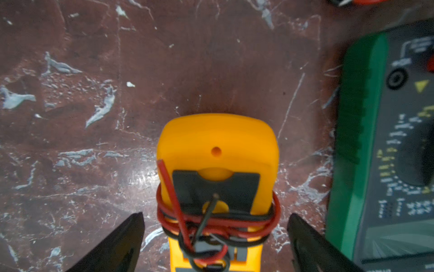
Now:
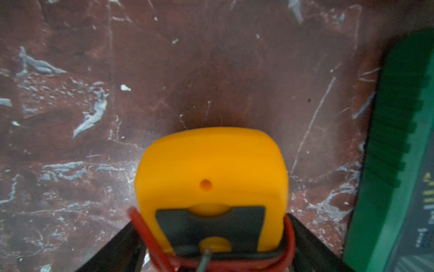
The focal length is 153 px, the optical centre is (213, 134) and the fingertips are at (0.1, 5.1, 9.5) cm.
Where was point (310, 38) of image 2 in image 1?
[281, 42]
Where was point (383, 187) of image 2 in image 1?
[349, 166]
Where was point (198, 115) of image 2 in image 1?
[191, 107]
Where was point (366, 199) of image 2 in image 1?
[339, 179]
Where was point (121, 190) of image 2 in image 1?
[126, 175]
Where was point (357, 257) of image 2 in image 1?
[334, 234]
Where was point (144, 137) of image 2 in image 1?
[146, 126]
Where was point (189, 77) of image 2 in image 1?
[183, 75]
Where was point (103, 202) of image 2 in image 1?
[110, 186]
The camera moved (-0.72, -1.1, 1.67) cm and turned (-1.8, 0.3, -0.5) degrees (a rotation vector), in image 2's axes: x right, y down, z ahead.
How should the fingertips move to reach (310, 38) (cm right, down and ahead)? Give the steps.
Match in image 1: (281, 42)
Lens distortion: small
With the camera's turn undone = (281, 42) rotated by (1.8, -0.3, 0.5) degrees = (282, 36)
Disparity in x = 282 - 310 = -28 px
Pixels from centre = 282 - 213 = 69 px
Depth = (focal length × move right - pixels from centre × move ahead) / disparity = (153 × (-0.72) - 69 × 1.67) / (-28) = (-110.16 - 115.23) / (-28) = -225.39 / (-28) = 8.0 cm
Right of the camera ≈ 5.2 cm
Down from the camera ≈ -4.7 cm
Offset = (right, down, depth) - fingertips = (5.2, -4.7, 8.0) - (0.1, 5.1, 9.5) = (5.1, -9.8, -1.5) cm
Between the fingers? no
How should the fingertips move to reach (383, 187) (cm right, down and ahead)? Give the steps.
Match in image 1: (349, 166)
Lens distortion: small
With the camera's turn undone = (349, 166) rotated by (1.8, -0.3, 0.5) degrees = (346, 162)
Disparity in x = 346 - 383 = -37 px
Pixels from centre = 346 - 213 = 133 px
Depth = (focal length × move right - pixels from centre × move ahead) / disparity = (153 × (-0.72) - 133 × 1.67) / (-37) = (-110.16 - 222.11) / (-37) = -332.27 / (-37) = 9.0 cm
Right of the camera = (x - centre x) × depth / focal length = (383 - 213) × 9.0 / 153 = 10.0 cm
Down from the camera = (y - centre y) × depth / focal length = (187 - 134) × 9.0 / 153 = 3.1 cm
Offset = (right, down, depth) - fingertips = (10.0, 3.1, 9.0) - (0.1, 5.1, 9.5) = (9.9, -2.0, -0.5) cm
Between the fingers? no
